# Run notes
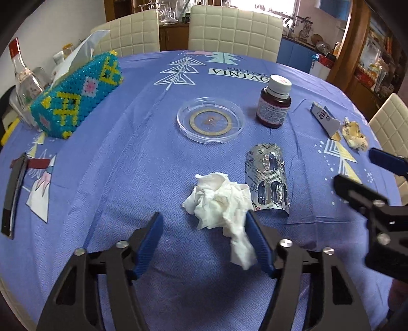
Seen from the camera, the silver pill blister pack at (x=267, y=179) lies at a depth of 13.5 centimetres.
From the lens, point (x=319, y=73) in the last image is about 124.1 centimetres away.
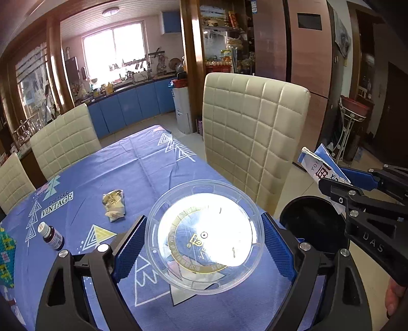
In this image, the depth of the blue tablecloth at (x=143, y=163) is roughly 42.1 centimetres.
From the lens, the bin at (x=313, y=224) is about 39.5 centimetres away.
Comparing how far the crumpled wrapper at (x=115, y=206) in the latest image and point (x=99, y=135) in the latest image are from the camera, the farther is point (x=99, y=135) in the latest image.
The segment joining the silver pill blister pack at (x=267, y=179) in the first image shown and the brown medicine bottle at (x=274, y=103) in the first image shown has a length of 10.5 centimetres.
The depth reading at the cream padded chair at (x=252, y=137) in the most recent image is 45.0 centimetres.
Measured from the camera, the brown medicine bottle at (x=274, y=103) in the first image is 16.9 centimetres away.
